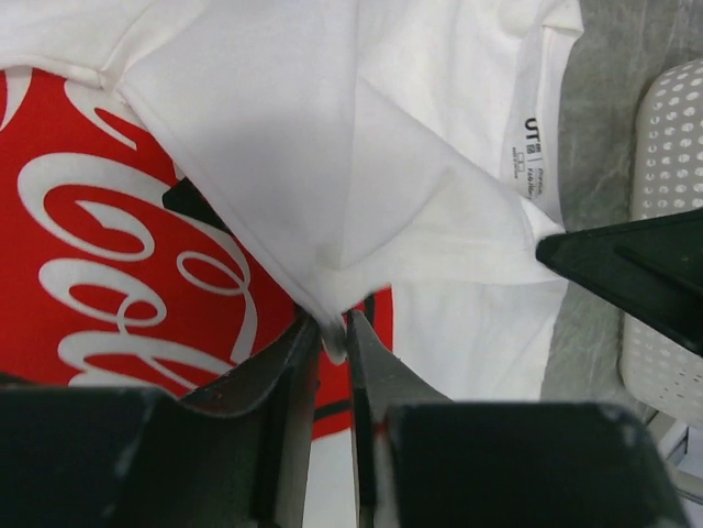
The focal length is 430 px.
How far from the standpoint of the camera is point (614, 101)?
33.7 centimetres

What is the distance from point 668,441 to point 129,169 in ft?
2.138

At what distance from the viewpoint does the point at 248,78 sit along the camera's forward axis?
135 mm

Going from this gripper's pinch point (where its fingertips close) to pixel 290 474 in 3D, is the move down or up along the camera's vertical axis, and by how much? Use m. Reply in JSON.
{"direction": "down", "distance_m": 0.025}

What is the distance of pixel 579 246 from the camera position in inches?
8.23

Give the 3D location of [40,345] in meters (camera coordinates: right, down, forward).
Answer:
(-0.097, 0.025, 0.133)

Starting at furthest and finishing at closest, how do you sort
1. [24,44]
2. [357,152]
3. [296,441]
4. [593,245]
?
[593,245]
[357,152]
[24,44]
[296,441]

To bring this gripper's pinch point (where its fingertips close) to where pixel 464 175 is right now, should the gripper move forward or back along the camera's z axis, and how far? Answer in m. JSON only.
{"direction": "forward", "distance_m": 0.044}

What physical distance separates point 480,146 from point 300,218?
0.444 ft

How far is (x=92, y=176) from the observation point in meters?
0.135

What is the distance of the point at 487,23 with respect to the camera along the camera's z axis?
230mm

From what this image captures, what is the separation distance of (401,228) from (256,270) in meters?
0.064

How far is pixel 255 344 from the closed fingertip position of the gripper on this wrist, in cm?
4.4

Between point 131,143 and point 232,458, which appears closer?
point 232,458

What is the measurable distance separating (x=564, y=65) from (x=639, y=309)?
175 millimetres

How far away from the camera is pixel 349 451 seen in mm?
214

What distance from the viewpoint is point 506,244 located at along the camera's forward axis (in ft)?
0.705

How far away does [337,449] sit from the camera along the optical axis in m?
0.210

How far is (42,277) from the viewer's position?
131mm

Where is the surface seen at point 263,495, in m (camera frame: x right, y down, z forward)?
(-0.013, 0.036, 0.066)

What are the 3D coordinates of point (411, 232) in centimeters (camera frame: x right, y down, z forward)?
(2.9, -1.6, 20.0)

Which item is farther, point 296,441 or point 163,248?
point 163,248

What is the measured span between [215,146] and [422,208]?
9.5cm

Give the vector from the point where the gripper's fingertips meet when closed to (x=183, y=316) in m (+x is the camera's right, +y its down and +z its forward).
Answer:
(-0.055, 0.000, 0.008)

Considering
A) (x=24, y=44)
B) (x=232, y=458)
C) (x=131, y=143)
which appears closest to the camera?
(x=232, y=458)

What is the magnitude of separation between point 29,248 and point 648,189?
41.3 centimetres

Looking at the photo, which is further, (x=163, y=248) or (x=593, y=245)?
(x=593, y=245)
